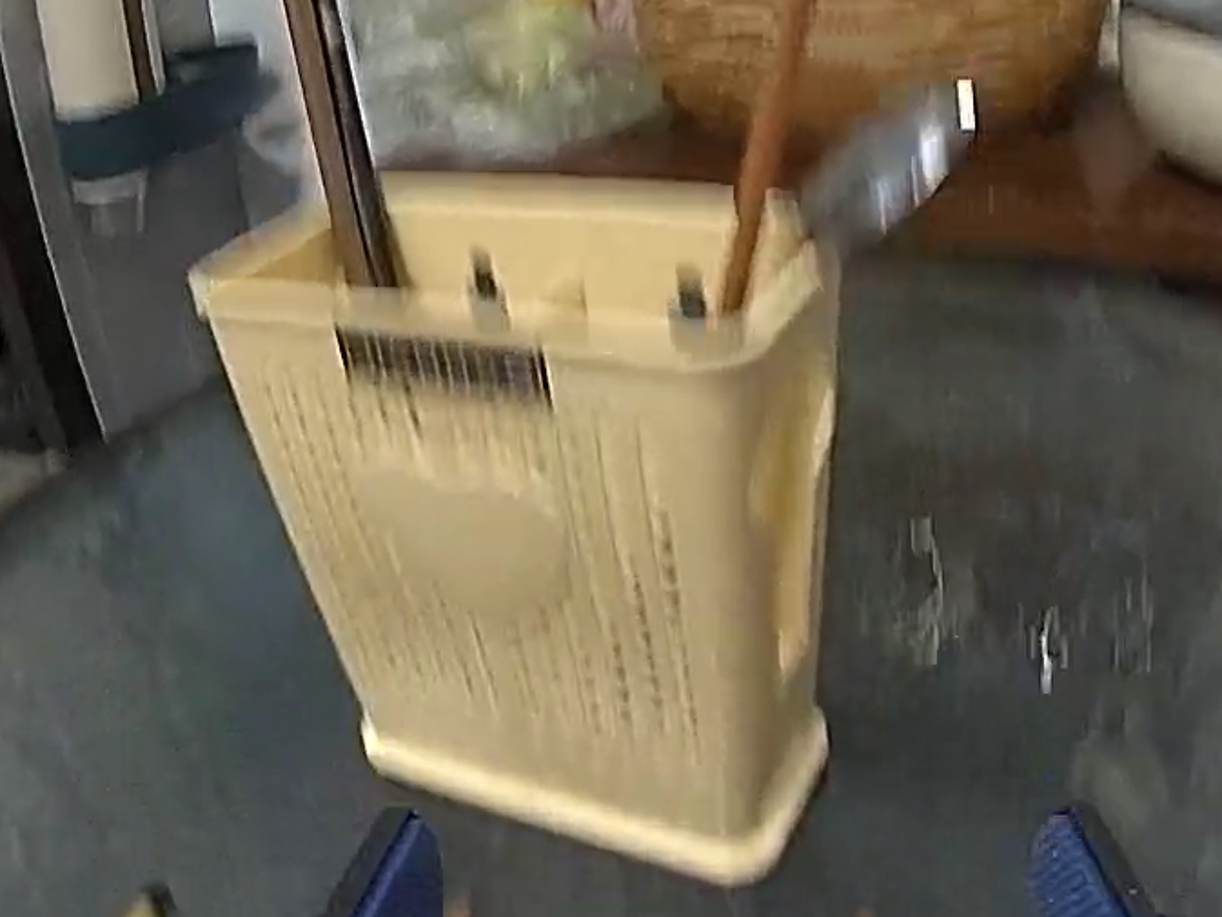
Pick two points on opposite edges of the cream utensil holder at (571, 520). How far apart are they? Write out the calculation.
True size ~ 17.6 cm
Edge pixels: (496, 812), (522, 177)
Size in pixels = sqrt((522 - 496)**2 + (812 - 177)**2) = 636 px
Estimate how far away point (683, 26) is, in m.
0.761
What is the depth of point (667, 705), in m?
0.260
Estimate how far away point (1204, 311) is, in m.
0.562
